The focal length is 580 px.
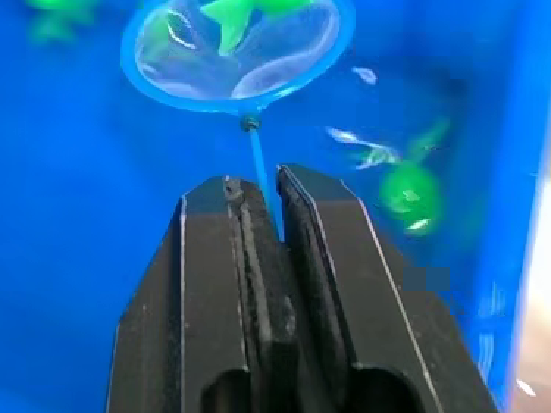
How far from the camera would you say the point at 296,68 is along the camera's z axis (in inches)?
6.93

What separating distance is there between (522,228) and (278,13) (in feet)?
0.324

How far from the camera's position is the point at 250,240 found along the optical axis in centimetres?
7.3

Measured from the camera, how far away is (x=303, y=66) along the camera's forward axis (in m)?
0.175

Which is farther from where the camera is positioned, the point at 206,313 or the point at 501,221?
the point at 501,221

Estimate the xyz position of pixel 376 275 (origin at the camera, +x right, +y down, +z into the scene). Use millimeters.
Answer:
(11, 8, 66)

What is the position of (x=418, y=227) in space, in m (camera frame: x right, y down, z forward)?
(0.048, 0.007, 0.202)

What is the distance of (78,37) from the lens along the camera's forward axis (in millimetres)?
244

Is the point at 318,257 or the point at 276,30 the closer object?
the point at 318,257

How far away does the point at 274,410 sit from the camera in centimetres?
6.3

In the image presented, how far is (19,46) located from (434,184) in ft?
0.609

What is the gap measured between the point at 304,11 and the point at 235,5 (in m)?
0.023

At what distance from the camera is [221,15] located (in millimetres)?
183

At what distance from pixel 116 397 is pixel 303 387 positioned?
0.77 inches

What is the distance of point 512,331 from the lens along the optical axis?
0.132 meters

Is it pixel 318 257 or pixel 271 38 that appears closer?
pixel 318 257

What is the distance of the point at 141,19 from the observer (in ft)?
0.607
